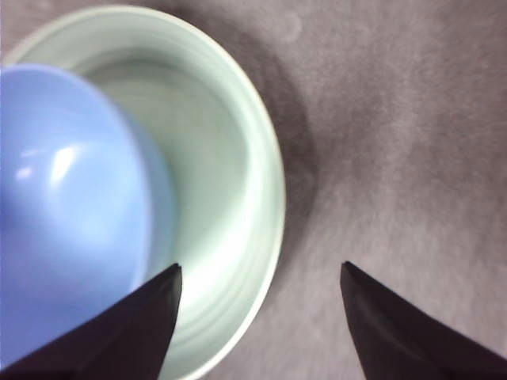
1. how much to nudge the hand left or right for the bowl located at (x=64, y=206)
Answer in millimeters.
left by 120 millimeters
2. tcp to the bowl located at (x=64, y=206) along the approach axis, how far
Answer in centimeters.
9.6 centimeters
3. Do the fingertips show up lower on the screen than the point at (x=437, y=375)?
no
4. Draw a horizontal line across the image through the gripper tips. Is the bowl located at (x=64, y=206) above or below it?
above
